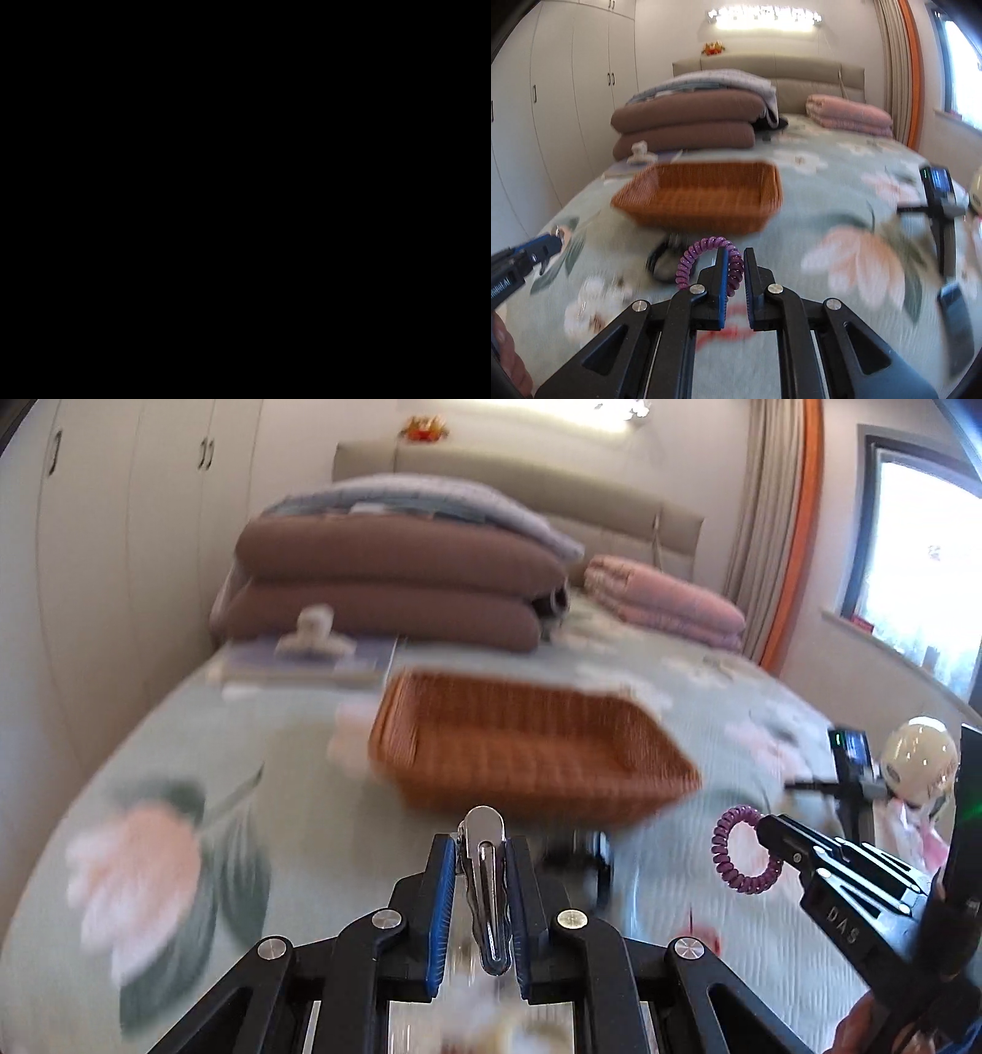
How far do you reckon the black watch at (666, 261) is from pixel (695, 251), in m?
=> 0.146
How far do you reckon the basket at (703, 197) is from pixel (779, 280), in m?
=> 0.228
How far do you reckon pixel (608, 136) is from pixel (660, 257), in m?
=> 1.629
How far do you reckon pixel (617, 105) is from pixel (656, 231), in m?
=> 1.760
